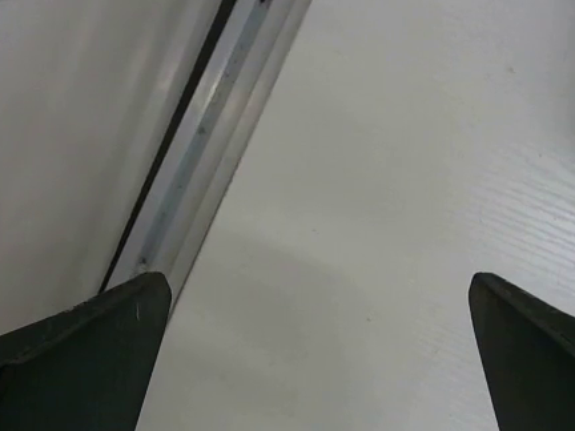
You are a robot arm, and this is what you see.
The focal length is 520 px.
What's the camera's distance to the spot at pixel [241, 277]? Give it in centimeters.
25.2
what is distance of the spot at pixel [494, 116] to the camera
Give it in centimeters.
23.9
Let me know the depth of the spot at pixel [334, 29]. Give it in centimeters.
25.1
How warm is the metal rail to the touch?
I can't tell the rail's temperature from a photo.
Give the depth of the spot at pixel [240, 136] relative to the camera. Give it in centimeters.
25.7
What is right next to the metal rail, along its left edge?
A narrow dark gap.
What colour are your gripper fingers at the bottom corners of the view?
Your gripper fingers are black.
